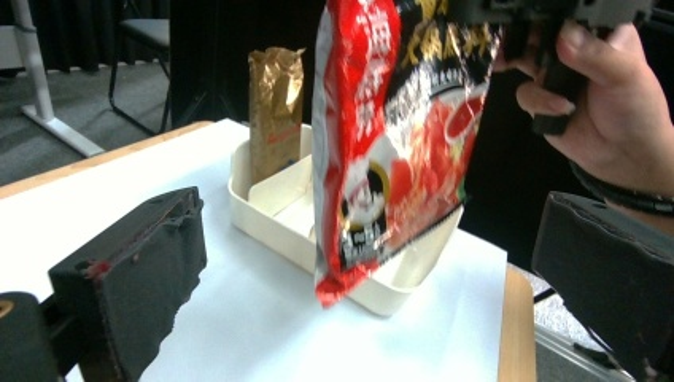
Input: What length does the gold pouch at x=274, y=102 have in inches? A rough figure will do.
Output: 5 inches.
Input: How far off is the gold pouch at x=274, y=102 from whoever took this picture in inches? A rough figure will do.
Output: 14 inches.
